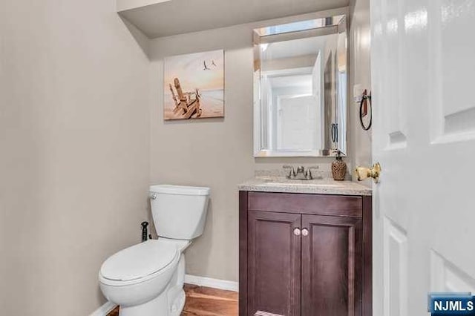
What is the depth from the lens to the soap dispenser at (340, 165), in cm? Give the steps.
Edge pixels: (338, 149), (338, 180)
True size across the view ~ 20.7 cm
Size in pixels = 180 - 149 = 31 px
Focal length ~ 240 px
Depth = focal length * true size / size in pixels = 240 * 20.7 / 31 = 160.3 cm
